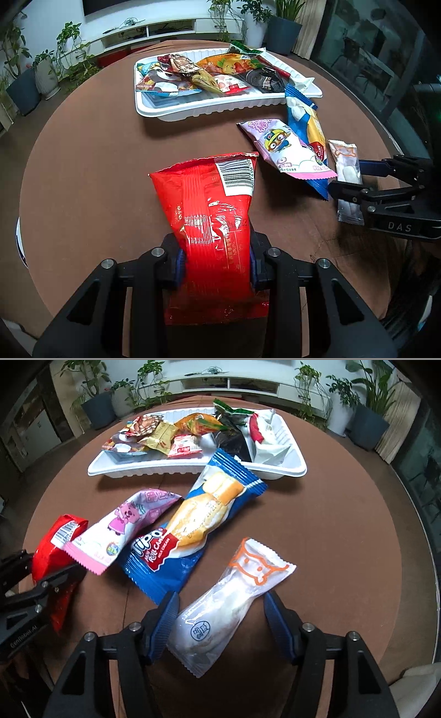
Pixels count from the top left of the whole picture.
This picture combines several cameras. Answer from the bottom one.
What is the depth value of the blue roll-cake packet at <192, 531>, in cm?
12.7 centimeters
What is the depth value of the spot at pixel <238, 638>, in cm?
12.1 centimeters
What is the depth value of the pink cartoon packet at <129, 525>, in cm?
11.8 centimeters
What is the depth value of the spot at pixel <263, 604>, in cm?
13.1 centimeters
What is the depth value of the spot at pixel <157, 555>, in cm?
12.2 centimeters
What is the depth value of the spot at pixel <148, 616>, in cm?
8.4 centimeters
